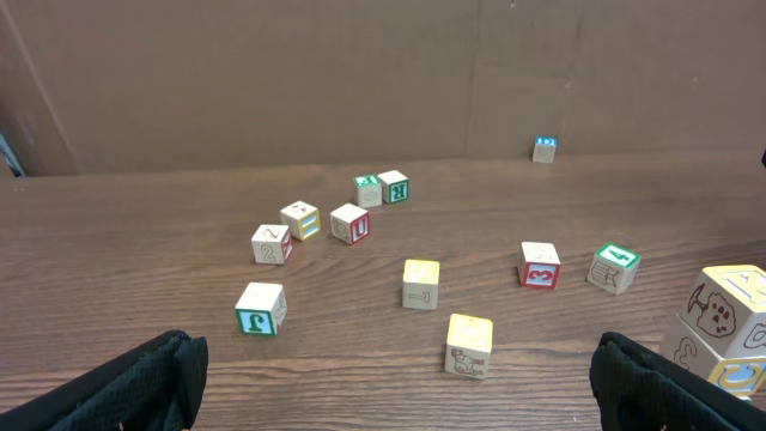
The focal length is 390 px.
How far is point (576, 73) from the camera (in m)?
0.571
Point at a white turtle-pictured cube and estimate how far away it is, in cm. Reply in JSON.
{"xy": [350, 217], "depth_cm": 41.7}
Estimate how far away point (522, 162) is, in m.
0.610
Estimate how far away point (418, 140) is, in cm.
62.0
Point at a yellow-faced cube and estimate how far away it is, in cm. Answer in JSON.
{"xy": [421, 269], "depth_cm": 33.7}
